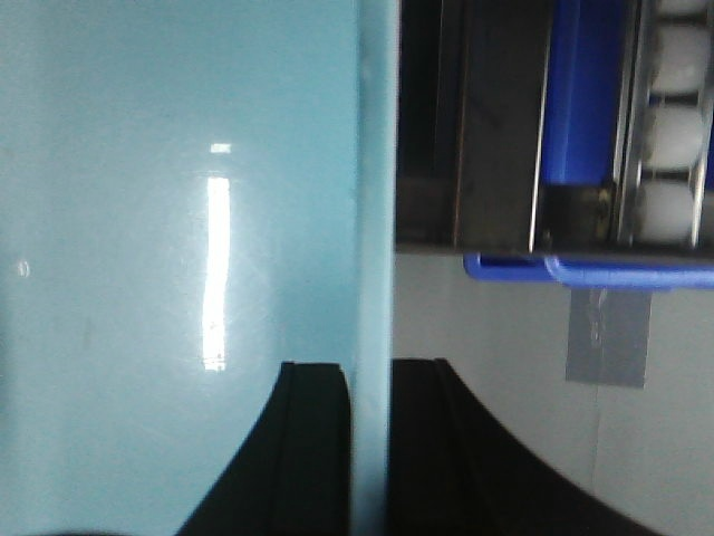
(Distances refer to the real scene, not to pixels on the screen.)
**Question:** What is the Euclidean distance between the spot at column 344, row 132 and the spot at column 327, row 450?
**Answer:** 12.8 cm

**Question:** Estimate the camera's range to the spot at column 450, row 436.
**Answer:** 8.6 cm

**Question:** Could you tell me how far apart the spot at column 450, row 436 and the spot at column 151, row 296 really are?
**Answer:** 12.9 cm

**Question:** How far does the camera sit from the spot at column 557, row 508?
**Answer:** 6.7 cm

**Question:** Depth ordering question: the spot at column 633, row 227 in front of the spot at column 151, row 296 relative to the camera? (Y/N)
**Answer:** N

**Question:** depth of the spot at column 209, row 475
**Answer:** 19.3 cm

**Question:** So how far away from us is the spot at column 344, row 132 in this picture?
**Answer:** 18.9 cm

